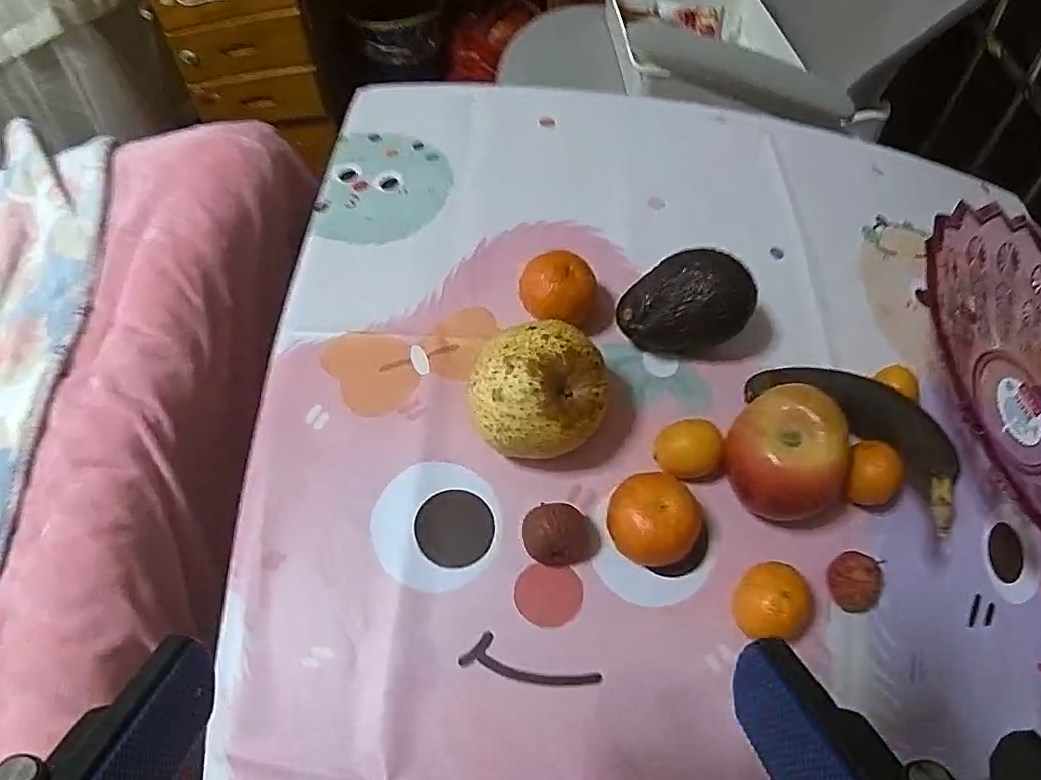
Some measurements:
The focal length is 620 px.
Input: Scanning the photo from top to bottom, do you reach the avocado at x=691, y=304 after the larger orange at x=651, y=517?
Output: No
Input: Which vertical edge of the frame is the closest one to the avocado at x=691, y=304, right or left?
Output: Right
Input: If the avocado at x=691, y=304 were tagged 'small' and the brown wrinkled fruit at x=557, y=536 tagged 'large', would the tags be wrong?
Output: Yes
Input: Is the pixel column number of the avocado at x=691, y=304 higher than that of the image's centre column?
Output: Yes
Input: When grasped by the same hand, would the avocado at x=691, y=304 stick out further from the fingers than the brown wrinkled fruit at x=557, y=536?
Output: Yes
